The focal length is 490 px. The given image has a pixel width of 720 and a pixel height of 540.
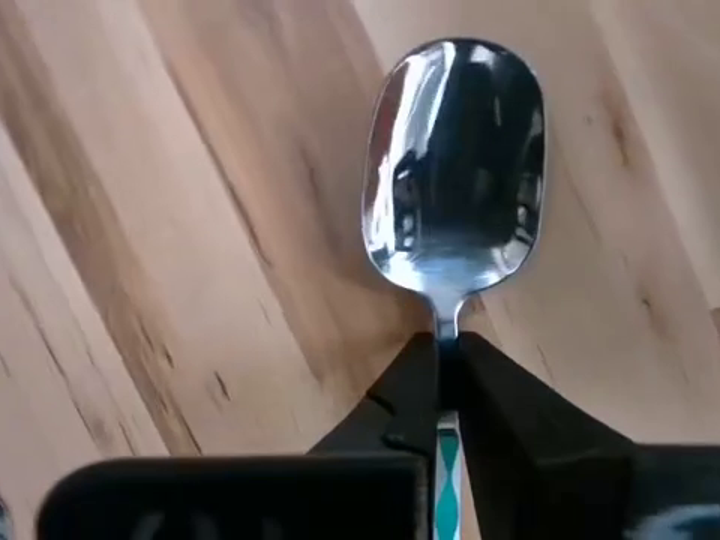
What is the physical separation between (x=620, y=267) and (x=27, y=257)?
13.6 centimetres

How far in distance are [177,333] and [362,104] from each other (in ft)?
0.22

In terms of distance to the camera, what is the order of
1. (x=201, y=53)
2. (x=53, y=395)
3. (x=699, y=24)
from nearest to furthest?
(x=699, y=24), (x=201, y=53), (x=53, y=395)

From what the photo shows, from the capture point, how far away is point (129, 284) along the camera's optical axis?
0.12 metres

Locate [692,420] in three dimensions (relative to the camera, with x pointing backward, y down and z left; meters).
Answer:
(-0.098, 0.032, -0.071)

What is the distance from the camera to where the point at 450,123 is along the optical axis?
89 millimetres

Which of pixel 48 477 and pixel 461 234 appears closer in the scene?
pixel 461 234

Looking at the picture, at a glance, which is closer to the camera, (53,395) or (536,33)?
(536,33)

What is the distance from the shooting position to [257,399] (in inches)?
4.61

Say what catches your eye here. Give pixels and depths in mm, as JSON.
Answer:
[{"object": "teal handle", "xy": [447, 488], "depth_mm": 106}]

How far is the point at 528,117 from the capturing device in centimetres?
8.9

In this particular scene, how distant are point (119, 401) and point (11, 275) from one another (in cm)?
4.0

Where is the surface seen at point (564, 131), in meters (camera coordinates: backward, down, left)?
(-0.095, -0.028, -0.041)

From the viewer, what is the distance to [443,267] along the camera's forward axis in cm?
9.5

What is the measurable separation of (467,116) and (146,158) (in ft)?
0.24

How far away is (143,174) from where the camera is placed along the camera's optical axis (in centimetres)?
11.4

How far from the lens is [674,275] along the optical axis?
0.09 metres

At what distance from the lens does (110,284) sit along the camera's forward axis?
0.394 ft
